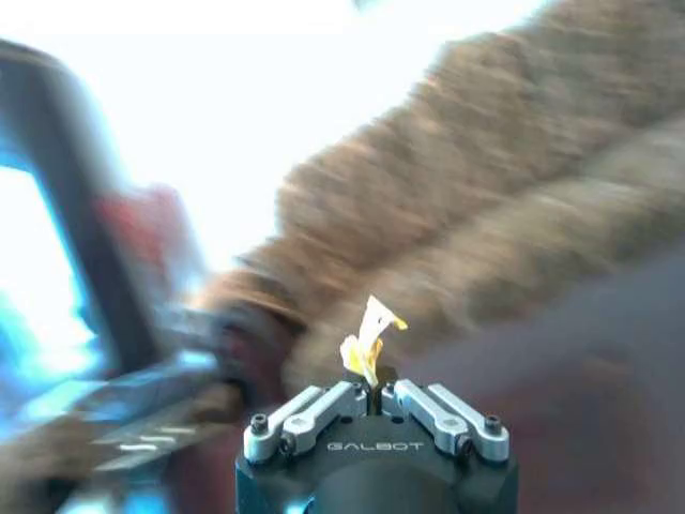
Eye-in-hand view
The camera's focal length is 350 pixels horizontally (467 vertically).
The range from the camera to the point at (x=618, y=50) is 0.833 m.
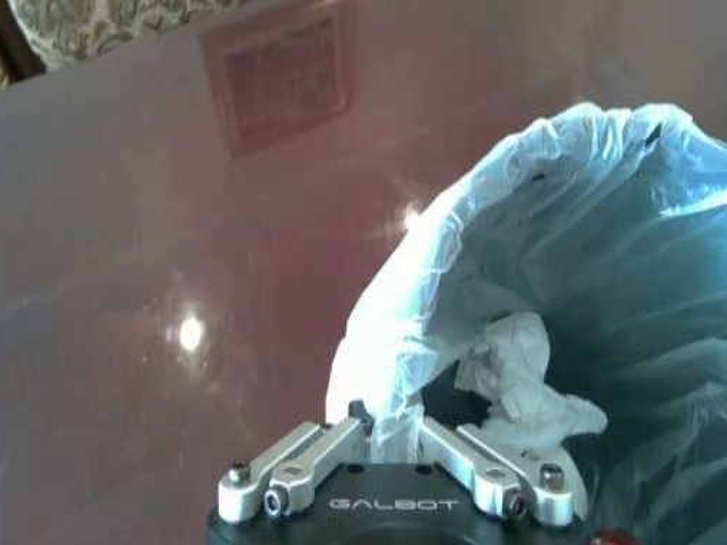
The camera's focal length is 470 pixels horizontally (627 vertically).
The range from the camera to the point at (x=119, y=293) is 0.526 m.
